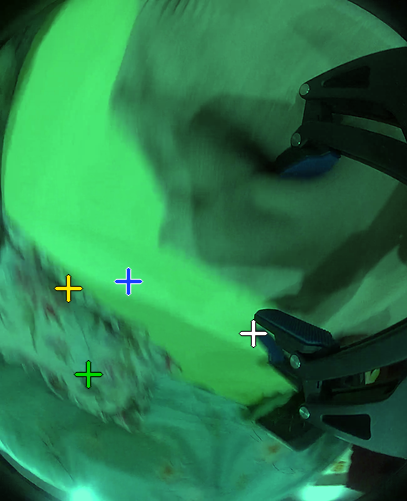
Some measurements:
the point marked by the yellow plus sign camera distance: 19.6 cm
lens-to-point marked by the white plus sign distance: 20.5 cm
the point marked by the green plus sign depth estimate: 22.1 cm
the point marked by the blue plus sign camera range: 16.7 cm
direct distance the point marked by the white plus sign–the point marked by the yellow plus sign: 23.6 cm
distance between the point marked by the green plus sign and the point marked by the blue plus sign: 21.5 cm
